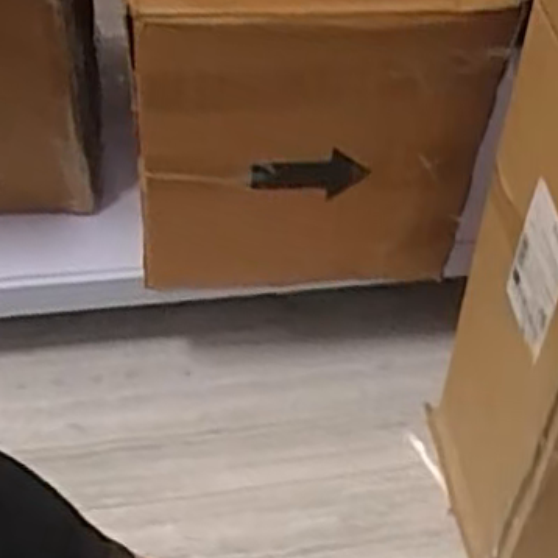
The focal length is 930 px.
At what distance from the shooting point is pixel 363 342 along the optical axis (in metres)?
1.088

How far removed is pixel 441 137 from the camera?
31.56 inches

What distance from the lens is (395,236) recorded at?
34.55 inches

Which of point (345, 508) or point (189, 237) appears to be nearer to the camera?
point (189, 237)

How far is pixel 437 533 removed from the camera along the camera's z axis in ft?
3.111

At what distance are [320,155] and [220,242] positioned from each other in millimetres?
139

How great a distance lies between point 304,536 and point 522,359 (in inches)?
12.03

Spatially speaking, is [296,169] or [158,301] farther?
[158,301]

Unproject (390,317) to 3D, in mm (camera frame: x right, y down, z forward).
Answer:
(132, 44, 1102)

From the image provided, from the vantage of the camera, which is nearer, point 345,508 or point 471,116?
point 471,116

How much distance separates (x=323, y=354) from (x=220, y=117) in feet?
1.317

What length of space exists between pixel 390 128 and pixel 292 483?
0.399m

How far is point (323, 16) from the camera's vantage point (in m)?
0.686

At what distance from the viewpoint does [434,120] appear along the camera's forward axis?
0.783m

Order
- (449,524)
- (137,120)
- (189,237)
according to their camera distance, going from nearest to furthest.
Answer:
1. (137,120)
2. (189,237)
3. (449,524)

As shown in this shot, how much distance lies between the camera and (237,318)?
1.089 metres

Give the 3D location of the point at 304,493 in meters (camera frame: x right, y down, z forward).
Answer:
(0.027, 0.216, 0.974)

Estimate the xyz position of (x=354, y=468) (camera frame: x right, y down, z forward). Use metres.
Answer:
(0.079, 0.195, 0.989)

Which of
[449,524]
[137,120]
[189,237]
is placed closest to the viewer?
[137,120]

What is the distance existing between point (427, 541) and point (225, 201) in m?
0.395

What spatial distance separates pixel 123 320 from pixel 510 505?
468mm

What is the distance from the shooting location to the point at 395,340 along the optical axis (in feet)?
3.566

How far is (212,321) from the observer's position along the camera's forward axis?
3.552 ft
